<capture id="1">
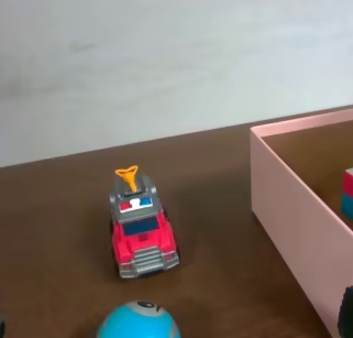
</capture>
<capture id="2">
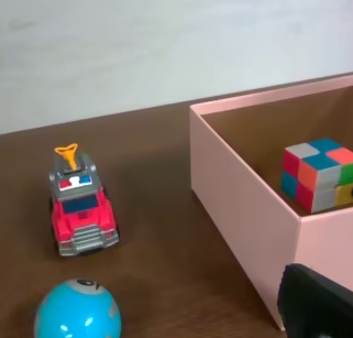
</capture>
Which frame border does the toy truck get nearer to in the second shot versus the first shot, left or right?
left

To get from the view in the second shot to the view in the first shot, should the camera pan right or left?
left

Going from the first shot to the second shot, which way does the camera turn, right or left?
right

